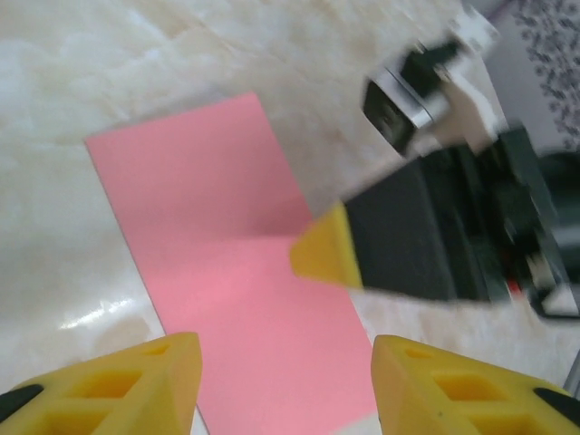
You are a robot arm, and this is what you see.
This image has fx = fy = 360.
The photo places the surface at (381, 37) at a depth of 369mm.
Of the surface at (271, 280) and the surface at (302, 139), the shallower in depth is the surface at (271, 280).
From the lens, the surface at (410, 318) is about 294mm away.
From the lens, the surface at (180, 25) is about 225mm away.
